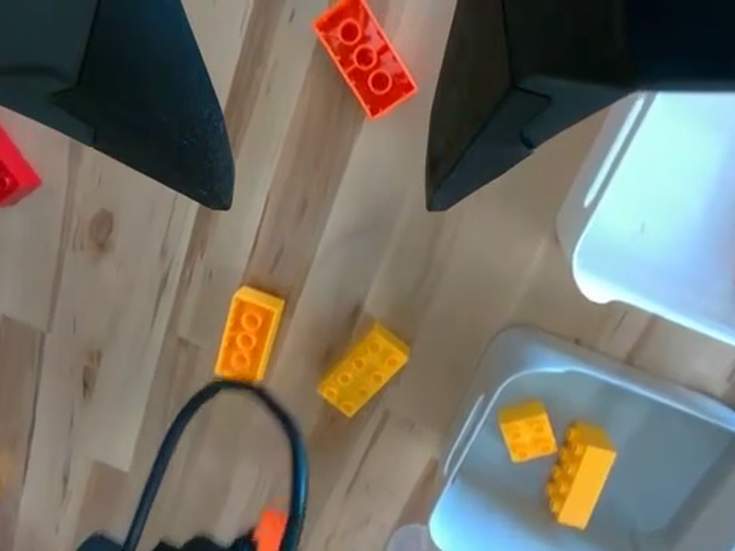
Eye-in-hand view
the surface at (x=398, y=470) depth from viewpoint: 0.38 meters
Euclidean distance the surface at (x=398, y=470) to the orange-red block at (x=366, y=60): 0.29 meters
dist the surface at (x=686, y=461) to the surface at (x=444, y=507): 0.18 meters
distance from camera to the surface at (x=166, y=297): 0.36 meters
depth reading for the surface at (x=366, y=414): 0.37 meters
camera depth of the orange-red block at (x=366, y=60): 0.28 meters
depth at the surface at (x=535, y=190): 0.31 meters
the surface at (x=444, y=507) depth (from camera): 0.32 meters
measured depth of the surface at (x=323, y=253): 0.34 meters
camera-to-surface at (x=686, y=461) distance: 0.35 meters
